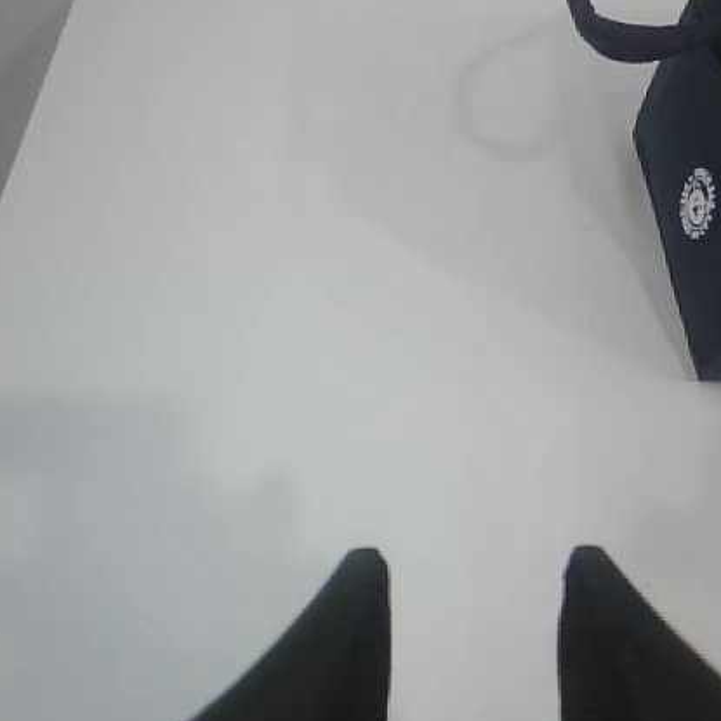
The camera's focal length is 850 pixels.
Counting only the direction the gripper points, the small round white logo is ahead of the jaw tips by 0.322 metres.
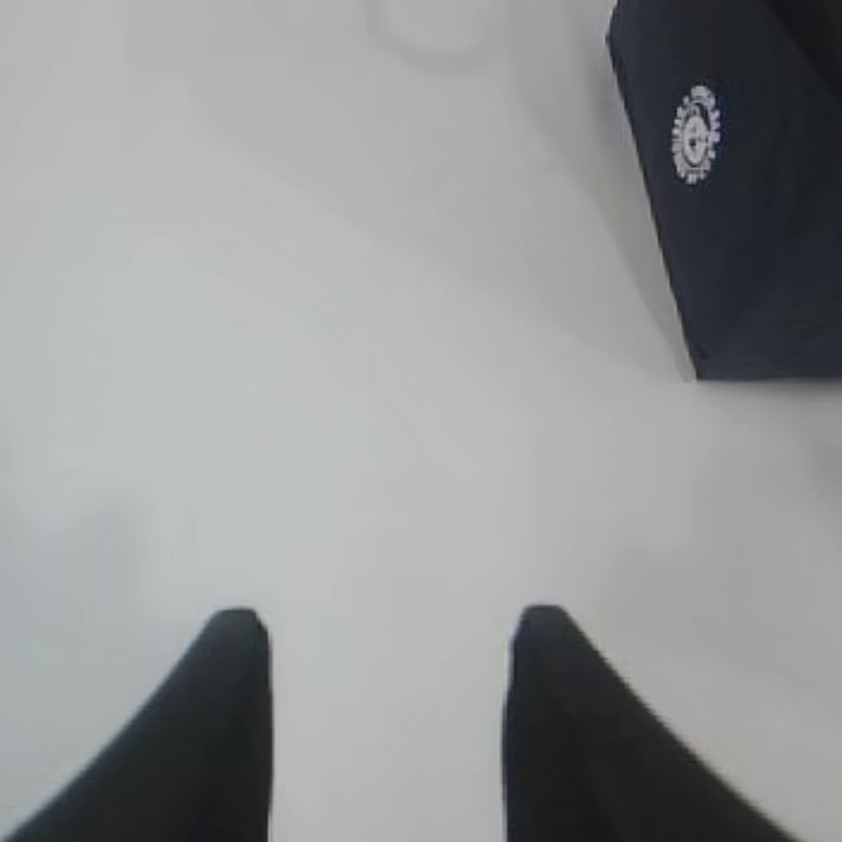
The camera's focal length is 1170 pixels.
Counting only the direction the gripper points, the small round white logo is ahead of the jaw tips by 0.322 metres.
